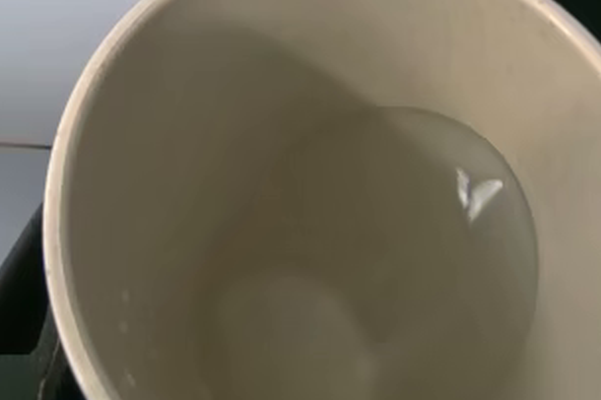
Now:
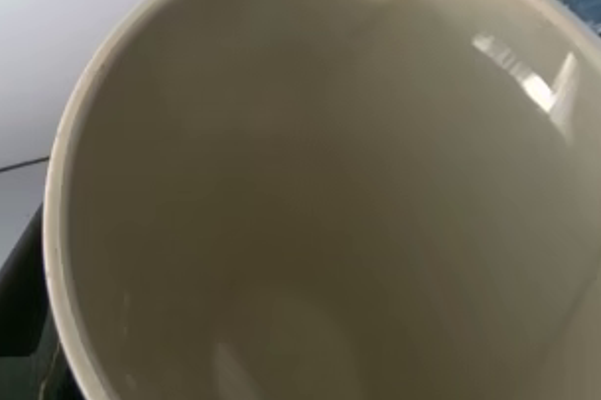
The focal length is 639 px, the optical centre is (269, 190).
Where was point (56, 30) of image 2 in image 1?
[37, 10]
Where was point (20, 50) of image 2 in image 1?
out of view
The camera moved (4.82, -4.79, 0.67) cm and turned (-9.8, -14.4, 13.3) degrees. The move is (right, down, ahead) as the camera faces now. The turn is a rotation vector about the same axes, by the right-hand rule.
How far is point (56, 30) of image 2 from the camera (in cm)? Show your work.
In image 1: (37, 10)
Lens distortion: small
Corrected for the turn = (37, 10) rotated by (9.8, 14.4, -13.3) degrees = (151, -57)
Disparity in x = 151 - 56 = 95 px
Pixels from centre = 151 - 269 = -118 px
Depth = (focal length · move right - pixels from centre · move ahead) / disparity = (639 · 4.82 - (-118) · 0.67) / 95 = (3079.98 - (-79.06)) / 95 = 3159.04 / 95 = 33.3 cm
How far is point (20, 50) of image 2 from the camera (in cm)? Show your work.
In image 1: out of view, so can't triangulate
Estimated depth ≈ 33.2 cm
